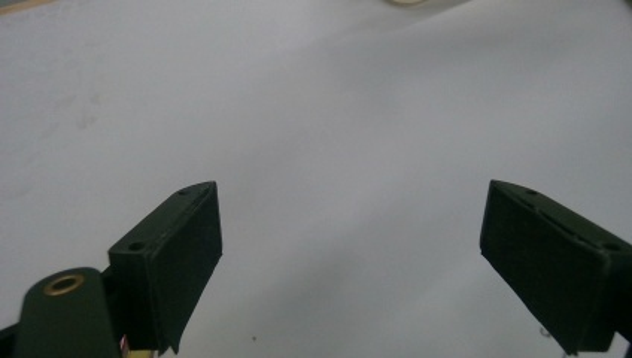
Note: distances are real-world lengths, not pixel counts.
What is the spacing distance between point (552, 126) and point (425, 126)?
0.252 ft

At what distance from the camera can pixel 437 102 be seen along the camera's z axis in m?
0.21

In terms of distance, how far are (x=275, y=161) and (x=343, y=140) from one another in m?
0.04

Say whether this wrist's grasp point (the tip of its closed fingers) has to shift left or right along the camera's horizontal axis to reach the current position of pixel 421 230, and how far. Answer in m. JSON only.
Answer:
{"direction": "right", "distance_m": 0.043}

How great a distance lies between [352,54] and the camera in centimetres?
24.1

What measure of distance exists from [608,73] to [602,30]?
0.05 meters

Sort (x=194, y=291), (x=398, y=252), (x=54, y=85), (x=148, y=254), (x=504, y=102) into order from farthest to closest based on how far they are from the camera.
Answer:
(x=54, y=85) > (x=504, y=102) > (x=398, y=252) > (x=194, y=291) > (x=148, y=254)

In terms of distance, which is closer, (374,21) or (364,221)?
(364,221)

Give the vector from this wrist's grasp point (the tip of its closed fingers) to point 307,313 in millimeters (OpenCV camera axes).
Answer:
(-13, 52, 28)

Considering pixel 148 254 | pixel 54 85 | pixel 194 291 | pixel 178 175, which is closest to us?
pixel 148 254

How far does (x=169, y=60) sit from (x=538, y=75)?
26.7cm

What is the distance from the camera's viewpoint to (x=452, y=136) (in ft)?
0.64

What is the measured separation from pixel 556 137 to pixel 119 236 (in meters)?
0.25

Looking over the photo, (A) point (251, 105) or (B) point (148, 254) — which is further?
(A) point (251, 105)

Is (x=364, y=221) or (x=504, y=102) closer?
(x=364, y=221)

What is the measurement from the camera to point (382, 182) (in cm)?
17.8

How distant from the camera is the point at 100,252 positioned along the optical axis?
161mm

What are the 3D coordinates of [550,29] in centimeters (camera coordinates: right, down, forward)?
(18.2, -11.6, 24.9)

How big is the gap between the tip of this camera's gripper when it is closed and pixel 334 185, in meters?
0.07

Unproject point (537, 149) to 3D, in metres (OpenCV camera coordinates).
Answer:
(0.128, -0.017, 0.187)

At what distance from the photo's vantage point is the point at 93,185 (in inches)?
7.26

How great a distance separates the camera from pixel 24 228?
0.17 m

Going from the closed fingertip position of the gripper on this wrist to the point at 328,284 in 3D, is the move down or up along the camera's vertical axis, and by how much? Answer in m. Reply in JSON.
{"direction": "down", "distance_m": 0.041}

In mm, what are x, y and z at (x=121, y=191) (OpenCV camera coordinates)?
(-110, 7, 181)

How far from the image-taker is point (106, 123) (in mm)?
211

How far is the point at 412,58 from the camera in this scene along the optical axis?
9.27 inches

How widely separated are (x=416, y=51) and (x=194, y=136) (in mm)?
170
